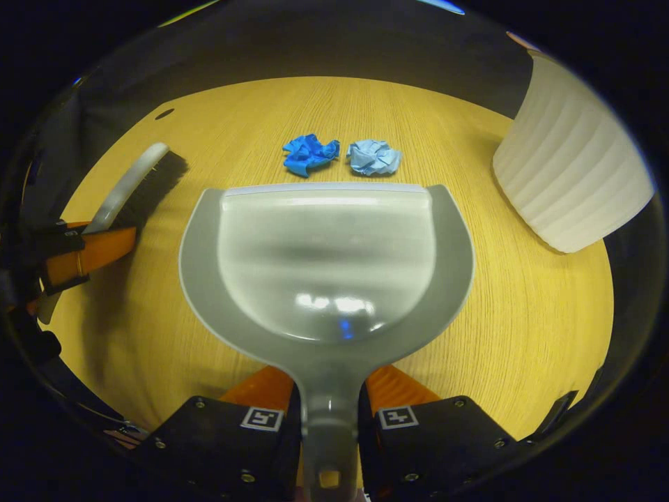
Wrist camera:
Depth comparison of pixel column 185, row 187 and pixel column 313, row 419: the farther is pixel column 185, row 187.
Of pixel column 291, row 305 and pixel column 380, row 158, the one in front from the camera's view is pixel column 291, row 305.
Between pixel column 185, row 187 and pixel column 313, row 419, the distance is twenty-eight centimetres.
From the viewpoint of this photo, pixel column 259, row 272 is seventeen centimetres away.
